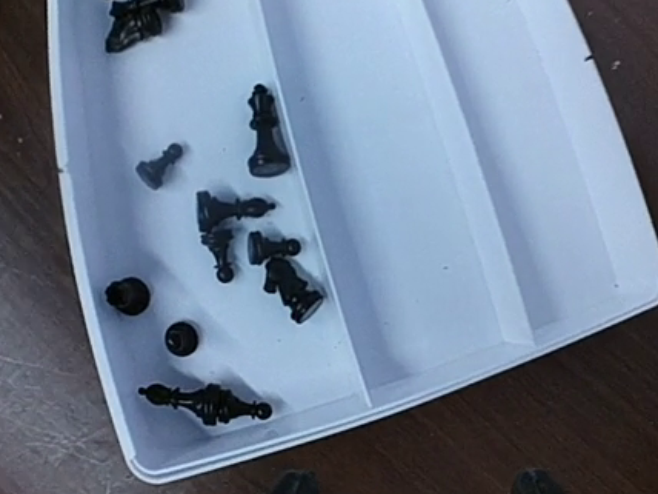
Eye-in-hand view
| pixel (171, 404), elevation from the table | 15 millimetres |
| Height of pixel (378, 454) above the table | 0 millimetres |
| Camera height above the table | 252 millimetres |
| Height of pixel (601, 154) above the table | 21 millimetres |
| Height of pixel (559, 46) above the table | 20 millimetres |
